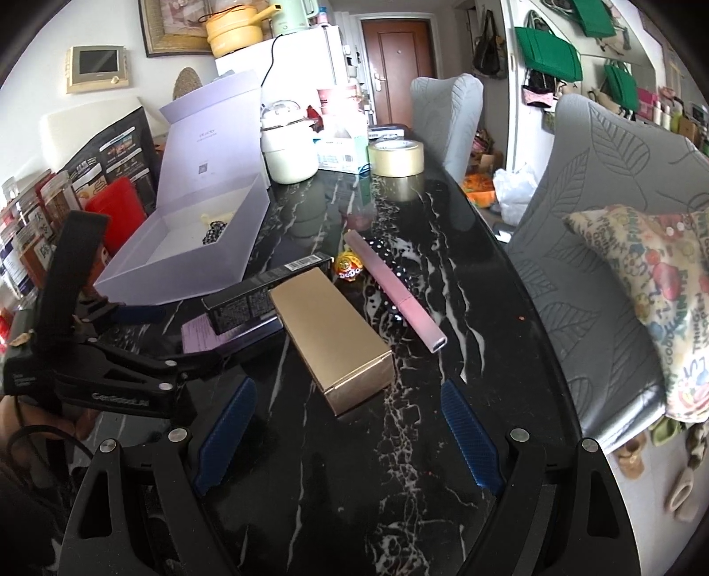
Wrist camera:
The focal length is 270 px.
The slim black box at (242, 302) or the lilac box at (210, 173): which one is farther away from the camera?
the lilac box
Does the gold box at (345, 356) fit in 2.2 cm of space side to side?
no
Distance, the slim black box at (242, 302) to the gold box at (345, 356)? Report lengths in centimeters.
about 9.4 cm
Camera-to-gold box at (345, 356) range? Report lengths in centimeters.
about 15.0 cm
